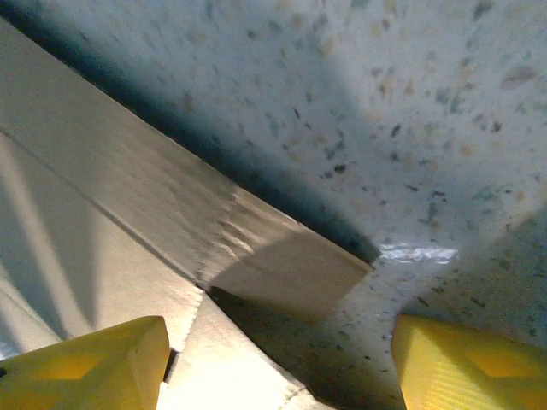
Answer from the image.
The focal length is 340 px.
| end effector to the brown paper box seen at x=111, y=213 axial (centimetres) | 3.8 |
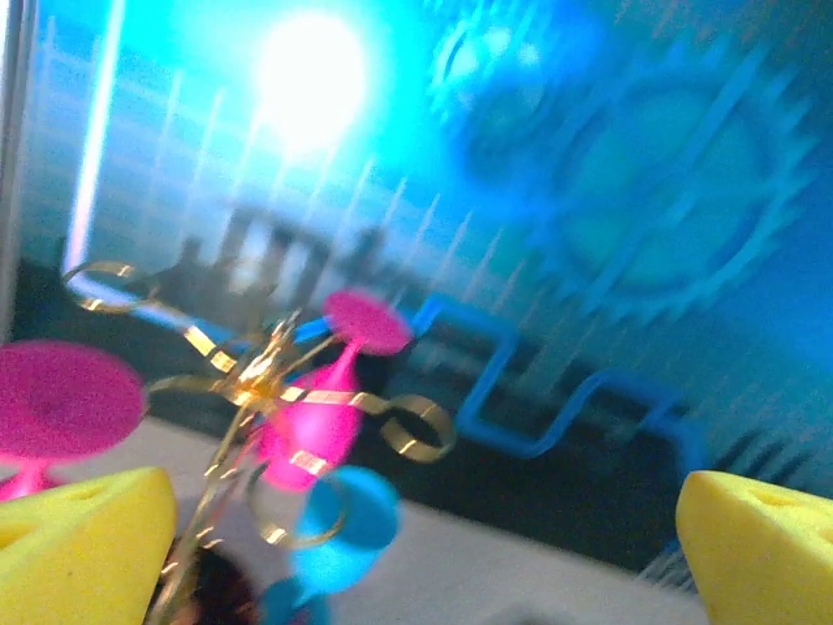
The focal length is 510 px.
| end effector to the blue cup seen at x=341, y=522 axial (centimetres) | 22.3 |
